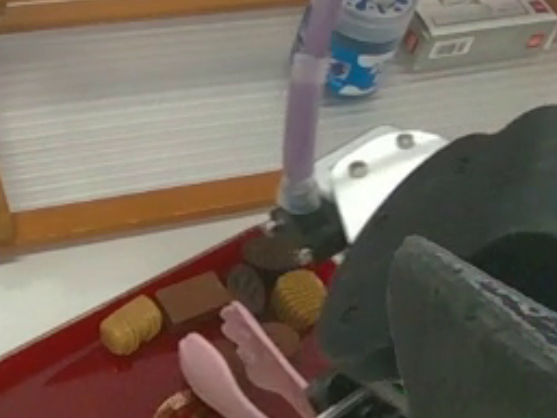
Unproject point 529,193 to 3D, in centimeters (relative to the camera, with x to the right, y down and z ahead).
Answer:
(4.2, -0.3, 16.8)

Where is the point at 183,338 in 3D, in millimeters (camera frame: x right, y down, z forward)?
(-51, 67, 493)

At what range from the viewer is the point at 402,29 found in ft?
1.958

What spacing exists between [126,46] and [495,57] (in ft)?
0.878

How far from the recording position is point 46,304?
48.7 centimetres

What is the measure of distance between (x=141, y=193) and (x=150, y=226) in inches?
0.76

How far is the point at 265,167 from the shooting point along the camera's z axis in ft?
1.918

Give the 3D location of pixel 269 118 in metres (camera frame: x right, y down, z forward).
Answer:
(-0.007, -0.060, 0.613)

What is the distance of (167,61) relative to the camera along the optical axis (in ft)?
2.040

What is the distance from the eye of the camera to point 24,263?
49.7cm

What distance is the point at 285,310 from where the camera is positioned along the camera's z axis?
1.661 feet

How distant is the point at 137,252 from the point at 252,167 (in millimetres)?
100

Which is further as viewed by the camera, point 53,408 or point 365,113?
point 365,113

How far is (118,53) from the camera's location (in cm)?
61.6

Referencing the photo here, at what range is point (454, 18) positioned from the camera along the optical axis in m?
0.649

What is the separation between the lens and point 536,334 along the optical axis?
10.6 cm

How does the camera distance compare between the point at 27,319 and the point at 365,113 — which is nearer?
the point at 27,319

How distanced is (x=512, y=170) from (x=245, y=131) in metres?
0.431

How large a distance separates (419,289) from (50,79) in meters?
0.488

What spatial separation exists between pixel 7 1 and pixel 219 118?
0.216 metres
